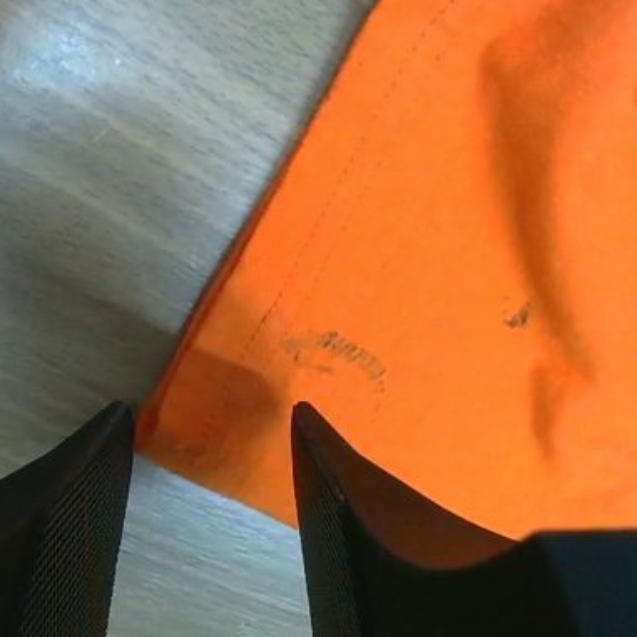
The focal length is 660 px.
Where's the orange cloth seen at (500,263) relative to the claw, left or right?
Right, no doubt.
How much farther forward along the gripper's axis is the orange cloth seen at (500,263) than the fingertips? A rough figure will do.
About 35 millimeters.
